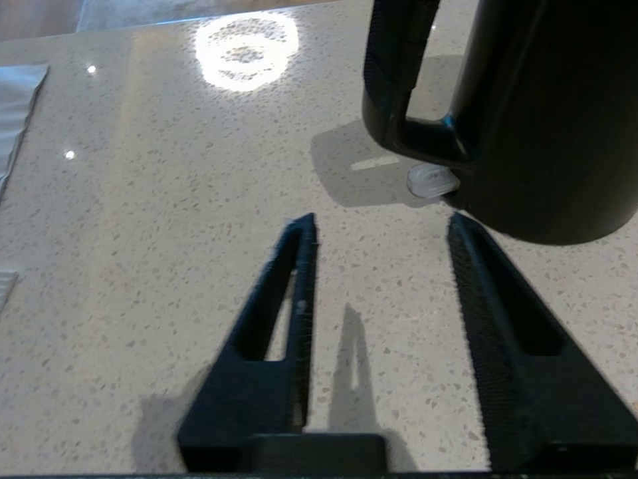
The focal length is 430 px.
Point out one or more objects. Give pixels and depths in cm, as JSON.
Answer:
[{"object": "kettle", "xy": [577, 114], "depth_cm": 18.2}]

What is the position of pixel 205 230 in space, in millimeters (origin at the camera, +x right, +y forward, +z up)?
(-73, 284, 6)

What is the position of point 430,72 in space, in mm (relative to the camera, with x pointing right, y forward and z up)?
(91, 346, 136)

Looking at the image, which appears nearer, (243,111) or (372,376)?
(372,376)

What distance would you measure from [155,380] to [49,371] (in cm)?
6.1

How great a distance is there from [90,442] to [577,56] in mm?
285

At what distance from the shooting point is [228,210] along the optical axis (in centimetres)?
29.0

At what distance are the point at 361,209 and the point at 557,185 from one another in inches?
4.59

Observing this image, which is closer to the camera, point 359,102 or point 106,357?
point 106,357

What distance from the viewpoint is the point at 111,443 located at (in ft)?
0.726

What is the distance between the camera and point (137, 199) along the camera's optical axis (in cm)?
30.0

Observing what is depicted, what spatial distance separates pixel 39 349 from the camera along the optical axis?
0.251 metres

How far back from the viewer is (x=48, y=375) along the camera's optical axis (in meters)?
0.242

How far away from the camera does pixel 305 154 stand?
30.7 centimetres

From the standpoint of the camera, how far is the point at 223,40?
0.383 metres

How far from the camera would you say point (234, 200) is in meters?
0.294

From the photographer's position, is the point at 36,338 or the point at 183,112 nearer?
the point at 36,338

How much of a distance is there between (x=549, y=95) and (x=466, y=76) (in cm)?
4.7
